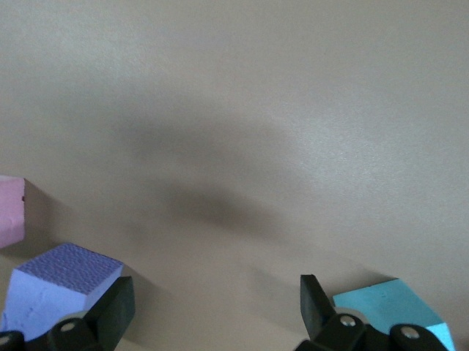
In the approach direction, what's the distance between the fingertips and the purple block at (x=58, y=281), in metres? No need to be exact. Around 0.04 metres forward.
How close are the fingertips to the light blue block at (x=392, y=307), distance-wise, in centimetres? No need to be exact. 14 centimetres.
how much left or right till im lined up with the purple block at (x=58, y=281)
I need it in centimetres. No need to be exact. Something like 12 centimetres to the left.
